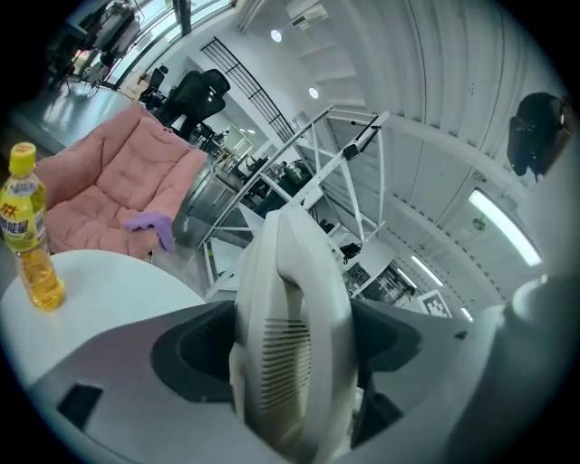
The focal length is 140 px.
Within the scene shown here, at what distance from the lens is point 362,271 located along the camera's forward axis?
15.748 ft

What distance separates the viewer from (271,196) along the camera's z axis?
6.996ft

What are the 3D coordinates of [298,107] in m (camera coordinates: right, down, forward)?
(0.326, -5.903, 5.119)

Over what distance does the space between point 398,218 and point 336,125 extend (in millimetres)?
3279

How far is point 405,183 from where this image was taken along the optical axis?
6.824 ft

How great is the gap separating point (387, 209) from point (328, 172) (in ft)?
11.480

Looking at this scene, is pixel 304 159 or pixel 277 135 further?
pixel 277 135

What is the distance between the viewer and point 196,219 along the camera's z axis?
1.124m

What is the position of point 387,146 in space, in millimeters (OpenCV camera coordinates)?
(1498, -1343, 1669)

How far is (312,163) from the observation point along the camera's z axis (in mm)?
1268

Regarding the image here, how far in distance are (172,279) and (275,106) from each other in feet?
23.958

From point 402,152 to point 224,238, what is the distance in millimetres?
2846

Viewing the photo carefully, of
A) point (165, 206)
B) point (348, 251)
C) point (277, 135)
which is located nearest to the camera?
point (165, 206)

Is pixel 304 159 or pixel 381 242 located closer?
pixel 304 159

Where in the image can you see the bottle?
(28, 237)

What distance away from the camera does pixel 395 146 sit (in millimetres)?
1651

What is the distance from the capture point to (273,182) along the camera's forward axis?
100.2 cm

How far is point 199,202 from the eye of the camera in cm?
137.8
